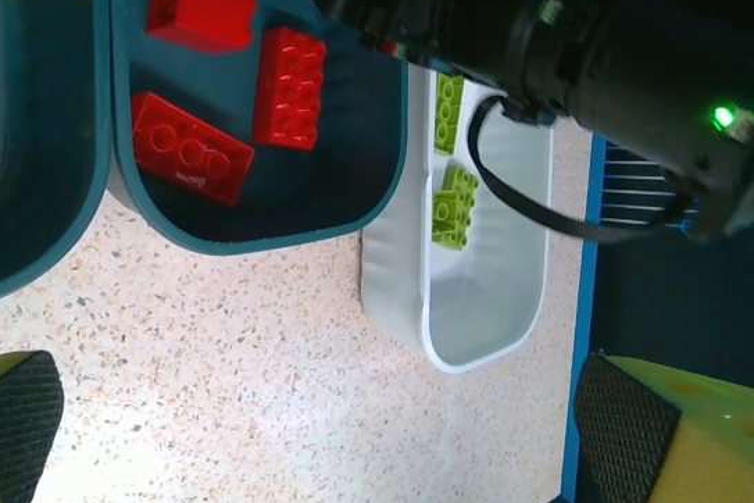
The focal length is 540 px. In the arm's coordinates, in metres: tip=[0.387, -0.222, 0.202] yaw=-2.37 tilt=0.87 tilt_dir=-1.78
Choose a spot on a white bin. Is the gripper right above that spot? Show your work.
White bin: pixel (476, 324)
Where the gripper would land: (11, 254)
Offset right in the picture ≈ 0.311 m
Offset up in the picture ≈ -0.085 m
Picture right, in the arm's axes = (cos(yaw), sin(yaw)) = (cos(-2.37), sin(-2.37)) = (-0.717, -0.697)
Picture up, in the arm's axes = (-sin(yaw), cos(yaw)) = (0.697, -0.717)
Move = offset right × picture right + offset up × picture up = 0.311 × (-0.717, -0.697) + (-0.085) × (0.697, -0.717) = (-0.282, -0.156) m
New position = tip + move = (0.387, -0.222) + (-0.282, -0.156) = (0.105, -0.378) m
Length of the move = √((-0.282)² + (-0.156)²) = 0.322 m
Lined up (within 0.02 m)? 0.322 ≥ 0.02, so no
